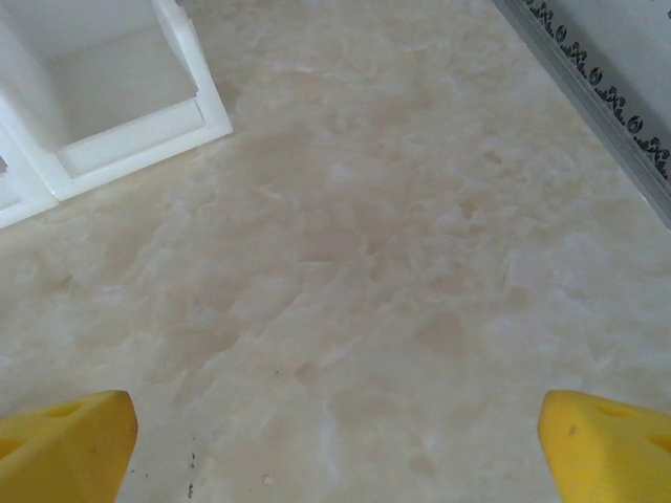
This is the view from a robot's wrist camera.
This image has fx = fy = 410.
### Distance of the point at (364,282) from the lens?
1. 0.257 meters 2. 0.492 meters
1.

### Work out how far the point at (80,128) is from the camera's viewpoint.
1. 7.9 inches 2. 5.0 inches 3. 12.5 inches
3.

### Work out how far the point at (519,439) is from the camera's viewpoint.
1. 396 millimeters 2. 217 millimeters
2.

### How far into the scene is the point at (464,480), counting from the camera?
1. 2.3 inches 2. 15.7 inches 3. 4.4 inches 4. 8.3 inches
4.

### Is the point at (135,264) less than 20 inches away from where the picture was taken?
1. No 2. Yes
2.

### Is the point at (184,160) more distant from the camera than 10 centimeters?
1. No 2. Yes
2.

